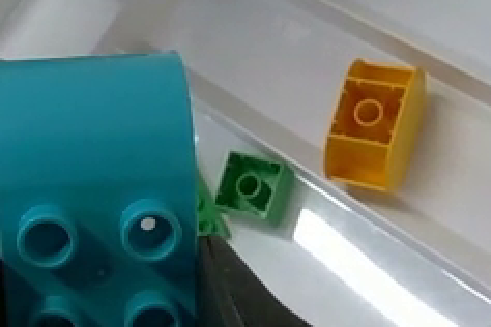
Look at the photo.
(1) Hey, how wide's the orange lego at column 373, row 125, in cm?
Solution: About 4.3 cm, judging by the image.
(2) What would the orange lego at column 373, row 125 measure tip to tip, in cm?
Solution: It comes to about 6.6 cm.
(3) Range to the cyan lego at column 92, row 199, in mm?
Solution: Looks like 129 mm.
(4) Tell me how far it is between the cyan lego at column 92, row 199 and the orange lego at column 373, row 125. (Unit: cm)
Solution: 28.0 cm or so.
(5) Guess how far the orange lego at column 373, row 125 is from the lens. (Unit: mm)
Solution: I'd estimate 381 mm.
